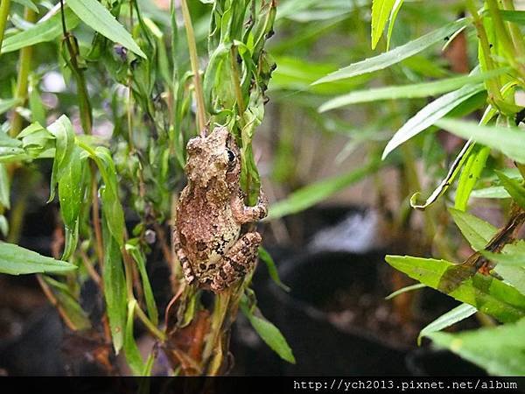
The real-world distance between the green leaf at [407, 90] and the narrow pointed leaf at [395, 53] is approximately 4.4 cm.
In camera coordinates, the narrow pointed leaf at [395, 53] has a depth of 31.0 cm.
